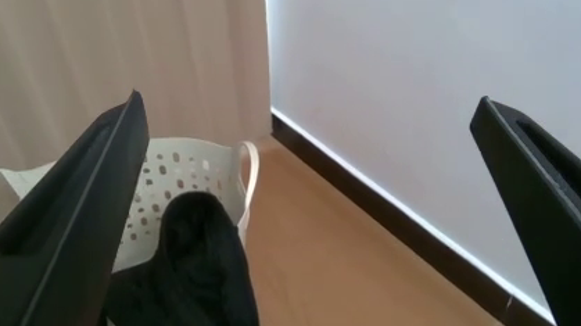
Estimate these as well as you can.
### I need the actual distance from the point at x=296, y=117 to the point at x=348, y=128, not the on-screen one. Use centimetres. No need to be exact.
~22 cm

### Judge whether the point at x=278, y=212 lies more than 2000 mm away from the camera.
no

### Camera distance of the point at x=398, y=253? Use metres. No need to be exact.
~1.04 m

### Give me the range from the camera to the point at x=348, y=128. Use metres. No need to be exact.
~1.13 m

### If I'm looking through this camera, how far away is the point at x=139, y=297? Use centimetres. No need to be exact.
~60 cm

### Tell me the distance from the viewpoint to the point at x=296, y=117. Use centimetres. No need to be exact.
~130 cm

